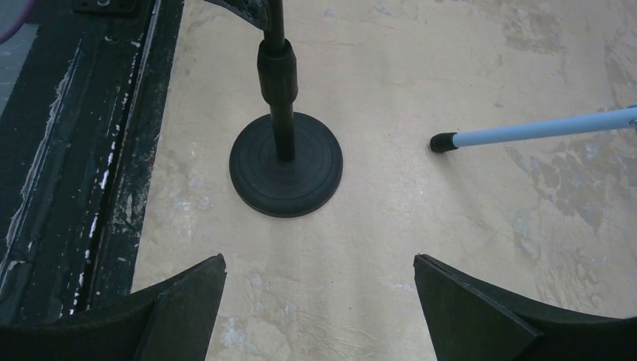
Q: please estimate depth for the point at column 603, row 198
Use centimetres. A rough figure will do.
A: 33
Q: From this vantage point, how far off is the point at column 568, row 210? Use centimetres. A rough figure will do.
A: 33
Q: The point at column 305, row 153 or the point at column 148, row 62, which one's closer?
A: point at column 305, row 153
Q: How far off is the point at column 131, row 32 from whoever took this picture? Use centimetres. A rough figure will do.
A: 38
Q: distance from camera to the point at column 533, row 133? Use centimetres. A rough figure will do.
A: 26
Q: Along the viewing direction, how far away is the point at column 110, row 259? Use centimetres. A rough figure will do.
A: 28
